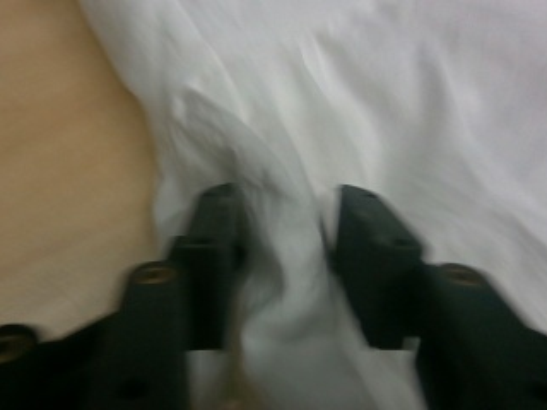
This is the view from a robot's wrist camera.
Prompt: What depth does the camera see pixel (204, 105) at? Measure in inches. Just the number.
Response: 5.2

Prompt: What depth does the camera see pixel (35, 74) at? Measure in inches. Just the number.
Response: 5.7

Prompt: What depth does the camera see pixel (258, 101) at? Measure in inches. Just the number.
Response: 5.9

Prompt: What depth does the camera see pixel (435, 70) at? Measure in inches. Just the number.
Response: 7.0

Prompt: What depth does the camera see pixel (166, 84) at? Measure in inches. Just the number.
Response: 5.5

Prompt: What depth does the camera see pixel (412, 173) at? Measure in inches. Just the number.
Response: 5.8

